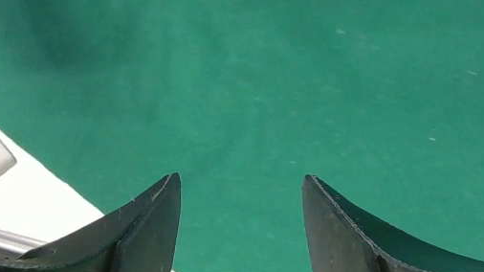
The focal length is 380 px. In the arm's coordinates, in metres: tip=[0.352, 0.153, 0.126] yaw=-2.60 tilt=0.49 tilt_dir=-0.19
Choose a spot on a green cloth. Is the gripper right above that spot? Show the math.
Green cloth: pixel (246, 46)
Where the gripper would land: (307, 76)
Error right in the picture ~ -0.041 m
Error up in the picture ~ 0.014 m
Picture right, in the arm's axes = (cos(yaw), sin(yaw)) = (cos(-2.60), sin(-2.60)) = (-0.857, -0.516)
Picture up, in the arm's axes = (-sin(yaw), cos(yaw)) = (0.516, -0.857)
Move = error right * picture right + error up * picture up = -0.041 * (-0.857, -0.516) + 0.014 * (0.516, -0.857) = (0.042, 0.009) m
Target = tip + move = (0.352, 0.153) + (0.042, 0.009) = (0.394, 0.162) m
Distance to move = sqrt(0.042**2 + 0.009**2) = 0.043 m
Lined up (within 0.02 m)? 0.043 >= 0.02, so no
